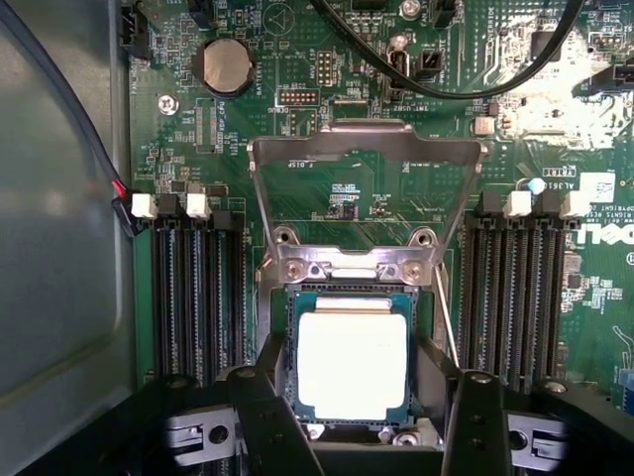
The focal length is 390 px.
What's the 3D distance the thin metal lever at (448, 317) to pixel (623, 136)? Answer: 9.8 cm
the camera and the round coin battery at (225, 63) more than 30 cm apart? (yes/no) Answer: No
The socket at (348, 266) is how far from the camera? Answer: 15.4 cm
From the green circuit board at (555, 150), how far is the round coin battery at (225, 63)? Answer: 13.4 cm
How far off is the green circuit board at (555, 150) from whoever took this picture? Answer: 15.2 cm
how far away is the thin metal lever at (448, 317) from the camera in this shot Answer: 15.7 cm
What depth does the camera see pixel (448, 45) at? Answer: 15.1 cm
